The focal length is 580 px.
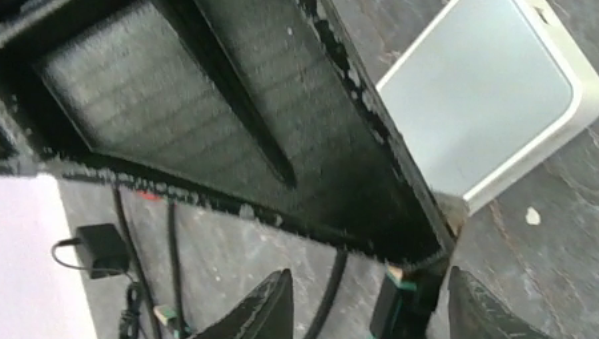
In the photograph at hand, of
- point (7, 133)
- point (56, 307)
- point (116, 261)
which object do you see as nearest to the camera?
point (7, 133)

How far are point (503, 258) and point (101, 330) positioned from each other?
51.9 cm

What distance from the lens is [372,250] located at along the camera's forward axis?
12.2 cm

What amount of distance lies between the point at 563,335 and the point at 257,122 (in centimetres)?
17.1

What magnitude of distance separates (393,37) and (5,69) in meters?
0.203

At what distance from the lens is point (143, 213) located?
0.533 metres

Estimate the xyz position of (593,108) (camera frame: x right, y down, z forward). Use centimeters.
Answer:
(10.5, -2.2, 19.6)

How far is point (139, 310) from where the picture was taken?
1.787 ft

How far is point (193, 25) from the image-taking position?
0.108 meters

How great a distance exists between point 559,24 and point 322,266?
18.9 cm

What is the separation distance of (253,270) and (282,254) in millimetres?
38

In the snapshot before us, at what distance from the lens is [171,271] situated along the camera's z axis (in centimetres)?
49.0

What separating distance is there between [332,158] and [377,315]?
0.141 ft

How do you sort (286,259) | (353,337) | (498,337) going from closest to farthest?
(498,337), (353,337), (286,259)

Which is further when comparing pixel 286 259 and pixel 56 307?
pixel 56 307

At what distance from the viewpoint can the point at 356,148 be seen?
0.115 m

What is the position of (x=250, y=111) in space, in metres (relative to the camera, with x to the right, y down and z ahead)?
(-0.009, -0.011, 0.114)

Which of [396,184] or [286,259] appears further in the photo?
[286,259]

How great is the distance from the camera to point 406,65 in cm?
24.8

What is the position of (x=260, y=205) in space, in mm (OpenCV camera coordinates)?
(-8, 8, 121)

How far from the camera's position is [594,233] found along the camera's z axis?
0.205 metres

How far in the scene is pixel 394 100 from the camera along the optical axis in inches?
10.04

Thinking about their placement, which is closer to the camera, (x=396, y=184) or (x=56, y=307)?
(x=396, y=184)
